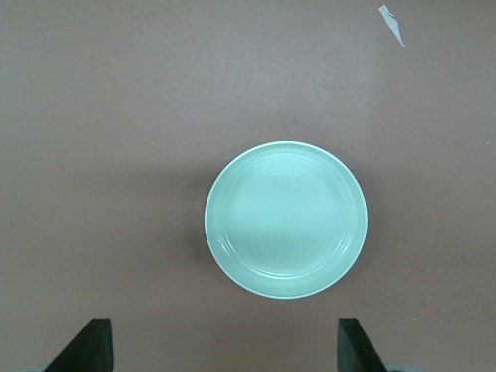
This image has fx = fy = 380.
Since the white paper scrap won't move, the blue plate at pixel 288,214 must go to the right in the image to meet it.
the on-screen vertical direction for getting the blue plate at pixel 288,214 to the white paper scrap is up
